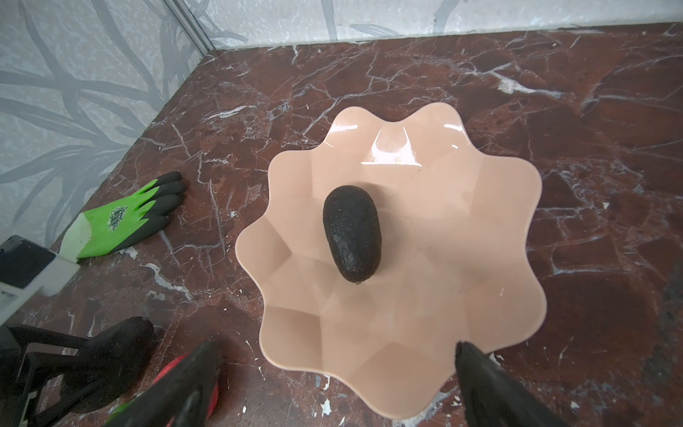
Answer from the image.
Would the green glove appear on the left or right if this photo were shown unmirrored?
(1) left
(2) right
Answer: 1
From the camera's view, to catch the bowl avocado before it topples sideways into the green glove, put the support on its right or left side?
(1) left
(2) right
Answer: 1
